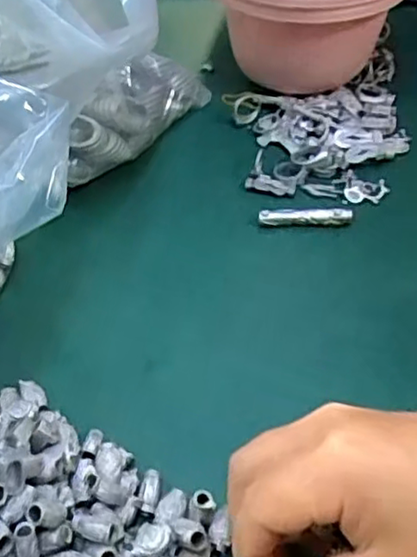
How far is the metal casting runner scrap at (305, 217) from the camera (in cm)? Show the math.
Edges: (257, 218), (353, 217)
Physical span ≈ 6.5 cm
Span in pixels = √((353 − 257)² + (218 − 217)²) = 96 px
Focal length ≈ 640 px
Depth = focal length × physical span ÷ span in pixels = 640 × 6.5 ÷ 96 = 43.3 cm
